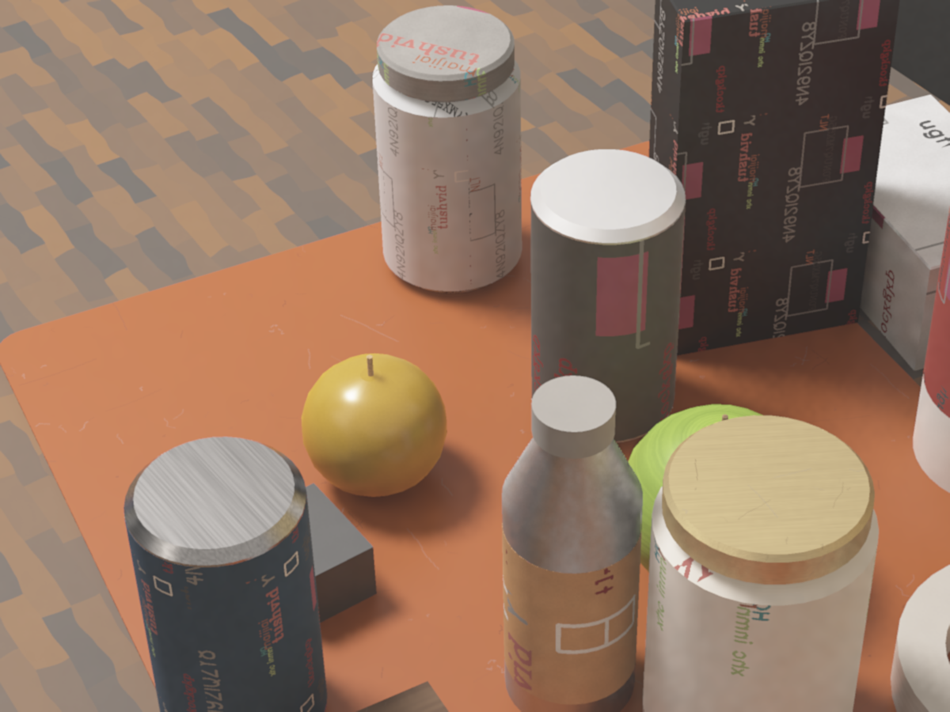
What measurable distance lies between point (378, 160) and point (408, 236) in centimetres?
3.9

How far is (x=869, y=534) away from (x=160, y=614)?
257 millimetres

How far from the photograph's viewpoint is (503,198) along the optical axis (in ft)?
3.273

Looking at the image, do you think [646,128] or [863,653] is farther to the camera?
[646,128]

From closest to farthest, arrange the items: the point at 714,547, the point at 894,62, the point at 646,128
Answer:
the point at 714,547 → the point at 646,128 → the point at 894,62

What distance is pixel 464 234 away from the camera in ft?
3.276

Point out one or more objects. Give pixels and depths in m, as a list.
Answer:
- can (227,579): 0.733 m

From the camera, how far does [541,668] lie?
2.624 feet

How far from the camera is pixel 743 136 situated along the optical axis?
2.997ft

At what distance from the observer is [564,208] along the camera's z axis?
2.873 feet

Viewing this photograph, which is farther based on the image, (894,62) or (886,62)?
(894,62)

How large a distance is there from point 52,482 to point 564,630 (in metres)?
0.275

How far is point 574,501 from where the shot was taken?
0.747m

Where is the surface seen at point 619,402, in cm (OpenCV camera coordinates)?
(6.4, 2.1, 92.2)

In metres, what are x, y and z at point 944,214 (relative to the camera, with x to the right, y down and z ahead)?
(0.219, -0.066, 0.969)

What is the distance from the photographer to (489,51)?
3.144 feet

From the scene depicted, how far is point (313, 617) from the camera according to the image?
78.2cm

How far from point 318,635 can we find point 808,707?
0.186 metres
